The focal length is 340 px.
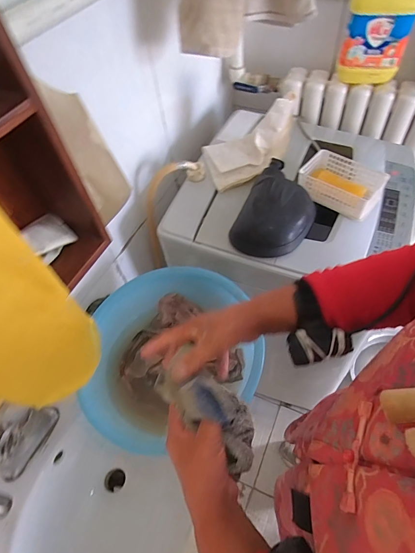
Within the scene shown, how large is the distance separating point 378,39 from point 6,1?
0.794m

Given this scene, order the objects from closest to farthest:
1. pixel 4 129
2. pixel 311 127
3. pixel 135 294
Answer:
pixel 4 129
pixel 135 294
pixel 311 127

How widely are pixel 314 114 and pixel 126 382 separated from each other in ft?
2.850

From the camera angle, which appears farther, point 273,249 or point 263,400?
point 263,400

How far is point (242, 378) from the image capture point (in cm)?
62.8

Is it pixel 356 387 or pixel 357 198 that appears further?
pixel 357 198

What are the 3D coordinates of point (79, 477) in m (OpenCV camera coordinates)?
(-0.242, 0.383, 0.653)

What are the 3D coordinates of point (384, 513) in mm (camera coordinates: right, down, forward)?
(119, 159, 218)

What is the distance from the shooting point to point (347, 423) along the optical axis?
28.6cm

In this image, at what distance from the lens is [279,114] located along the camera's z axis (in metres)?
0.708

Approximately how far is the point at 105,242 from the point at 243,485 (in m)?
1.071

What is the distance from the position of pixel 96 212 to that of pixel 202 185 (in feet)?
1.046

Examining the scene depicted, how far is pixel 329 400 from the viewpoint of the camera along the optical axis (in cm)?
46.5

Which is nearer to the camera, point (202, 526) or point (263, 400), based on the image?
point (202, 526)

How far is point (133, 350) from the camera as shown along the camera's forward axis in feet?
2.239

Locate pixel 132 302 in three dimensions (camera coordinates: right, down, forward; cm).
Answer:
(-15.9, 5.6, 72.9)

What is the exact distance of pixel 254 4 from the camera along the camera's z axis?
0.578m

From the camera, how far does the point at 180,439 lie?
0.357m

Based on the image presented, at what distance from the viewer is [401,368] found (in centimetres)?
26.3

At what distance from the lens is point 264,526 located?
1.145 meters

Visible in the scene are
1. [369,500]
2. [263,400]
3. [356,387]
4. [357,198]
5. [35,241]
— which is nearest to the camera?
[369,500]

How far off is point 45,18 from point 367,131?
861 millimetres

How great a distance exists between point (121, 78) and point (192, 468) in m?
0.683
